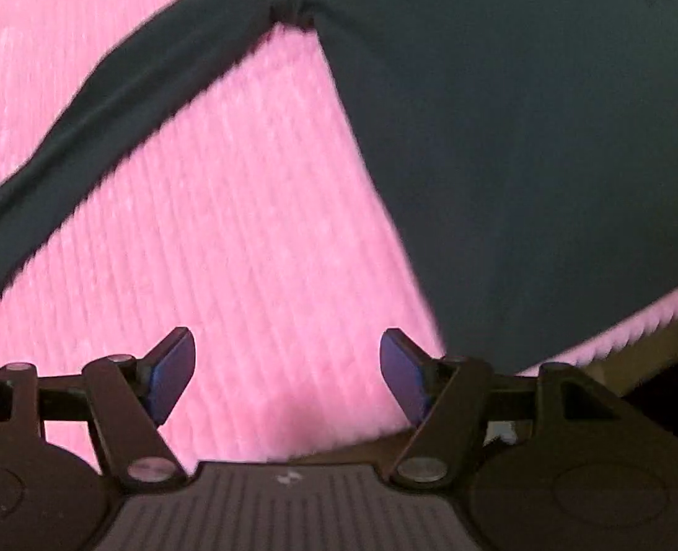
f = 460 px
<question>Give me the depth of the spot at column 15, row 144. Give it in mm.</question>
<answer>About 421 millimeters.</answer>
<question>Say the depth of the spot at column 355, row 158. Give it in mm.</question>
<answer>About 389 millimeters.</answer>
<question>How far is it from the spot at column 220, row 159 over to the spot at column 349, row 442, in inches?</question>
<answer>About 10.4 inches.</answer>
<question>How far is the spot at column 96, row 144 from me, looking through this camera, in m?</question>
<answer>About 0.408 meters.</answer>
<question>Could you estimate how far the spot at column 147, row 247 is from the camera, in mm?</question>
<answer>About 386 millimeters.</answer>
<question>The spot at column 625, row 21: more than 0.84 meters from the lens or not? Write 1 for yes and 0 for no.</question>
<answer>0</answer>
